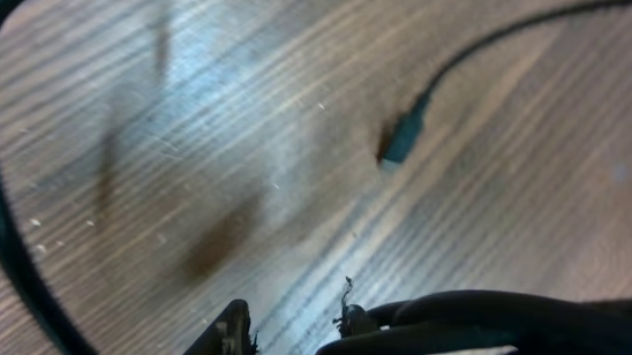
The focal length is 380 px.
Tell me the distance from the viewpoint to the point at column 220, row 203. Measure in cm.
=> Approximately 16.4 centimeters
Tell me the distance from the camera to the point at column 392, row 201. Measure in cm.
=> Approximately 18.9 centimeters
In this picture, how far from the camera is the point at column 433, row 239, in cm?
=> Approximately 19.7 centimeters
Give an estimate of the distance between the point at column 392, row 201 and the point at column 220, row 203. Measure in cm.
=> Approximately 8.4 centimeters
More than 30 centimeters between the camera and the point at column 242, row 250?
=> No
